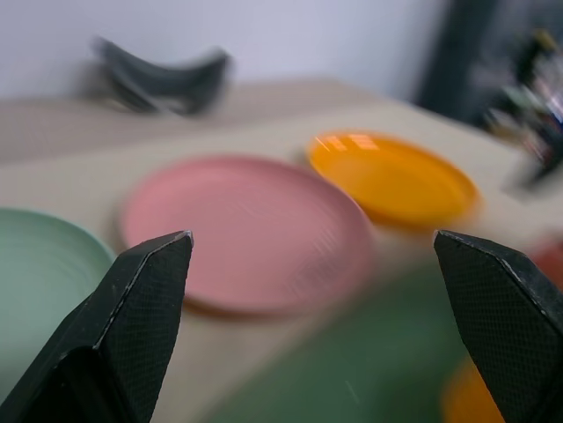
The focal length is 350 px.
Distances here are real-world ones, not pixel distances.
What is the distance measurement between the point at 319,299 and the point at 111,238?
156 mm

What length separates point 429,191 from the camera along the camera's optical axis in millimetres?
410

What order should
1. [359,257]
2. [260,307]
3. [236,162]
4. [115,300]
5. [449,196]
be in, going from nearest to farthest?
[115,300] → [260,307] → [359,257] → [236,162] → [449,196]

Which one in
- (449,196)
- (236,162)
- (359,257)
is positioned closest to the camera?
(359,257)

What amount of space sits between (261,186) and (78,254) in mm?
170

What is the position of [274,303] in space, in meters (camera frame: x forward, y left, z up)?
(0.221, 0.004, -0.058)

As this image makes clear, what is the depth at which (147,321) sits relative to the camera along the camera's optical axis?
70 mm

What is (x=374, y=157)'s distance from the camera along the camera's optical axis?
0.459 m

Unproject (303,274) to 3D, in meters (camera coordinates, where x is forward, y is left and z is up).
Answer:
(0.253, -0.017, -0.045)

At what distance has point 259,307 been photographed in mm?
211

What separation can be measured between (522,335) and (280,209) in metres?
0.257

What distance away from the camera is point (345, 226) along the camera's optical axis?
0.303 m

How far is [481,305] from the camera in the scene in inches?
3.10

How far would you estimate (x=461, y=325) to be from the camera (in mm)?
88

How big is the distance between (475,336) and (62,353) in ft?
0.281

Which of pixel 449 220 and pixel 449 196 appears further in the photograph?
pixel 449 196

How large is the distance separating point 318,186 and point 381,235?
0.247 ft

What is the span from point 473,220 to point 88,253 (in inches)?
14.31

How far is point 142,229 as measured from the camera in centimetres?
25.0

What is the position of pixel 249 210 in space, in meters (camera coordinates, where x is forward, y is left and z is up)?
(0.308, 0.028, 0.002)

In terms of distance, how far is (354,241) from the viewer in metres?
0.284

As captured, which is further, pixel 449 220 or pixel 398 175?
pixel 398 175

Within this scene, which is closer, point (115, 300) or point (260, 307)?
point (115, 300)
